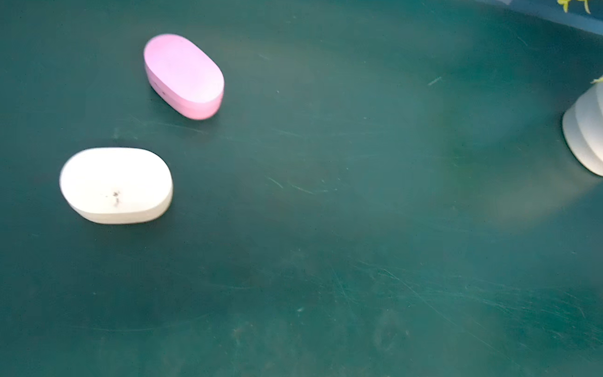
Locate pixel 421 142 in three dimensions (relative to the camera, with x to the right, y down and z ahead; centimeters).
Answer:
(11.7, -3.9, 31.9)

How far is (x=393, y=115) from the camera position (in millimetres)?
321

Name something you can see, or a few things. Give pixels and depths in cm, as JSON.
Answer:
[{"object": "pink-lilac case", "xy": [184, 76], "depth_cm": 22.8}, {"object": "white case", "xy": [115, 185], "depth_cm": 18.4}]

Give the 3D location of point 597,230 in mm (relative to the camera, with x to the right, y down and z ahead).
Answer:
(323, 44, 356)

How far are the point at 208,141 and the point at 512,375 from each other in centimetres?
30.3

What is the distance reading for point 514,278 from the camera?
29.2 centimetres

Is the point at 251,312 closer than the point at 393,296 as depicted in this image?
Yes

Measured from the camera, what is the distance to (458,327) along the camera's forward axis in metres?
0.252

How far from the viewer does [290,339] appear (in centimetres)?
20.5

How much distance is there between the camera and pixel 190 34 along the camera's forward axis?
278 millimetres

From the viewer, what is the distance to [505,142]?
361 millimetres

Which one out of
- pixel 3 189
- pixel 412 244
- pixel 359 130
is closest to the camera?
pixel 3 189

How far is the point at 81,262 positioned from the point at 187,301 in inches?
2.66

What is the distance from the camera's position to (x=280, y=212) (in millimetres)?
240

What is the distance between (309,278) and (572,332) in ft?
0.860

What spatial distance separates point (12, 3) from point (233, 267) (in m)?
0.243

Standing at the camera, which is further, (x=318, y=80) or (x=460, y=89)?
(x=460, y=89)

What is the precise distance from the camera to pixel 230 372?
18.5 cm
